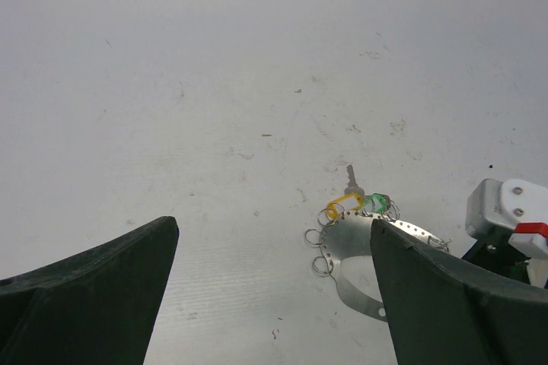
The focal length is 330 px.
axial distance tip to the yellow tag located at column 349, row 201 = 16.4 cm
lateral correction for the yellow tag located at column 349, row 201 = right
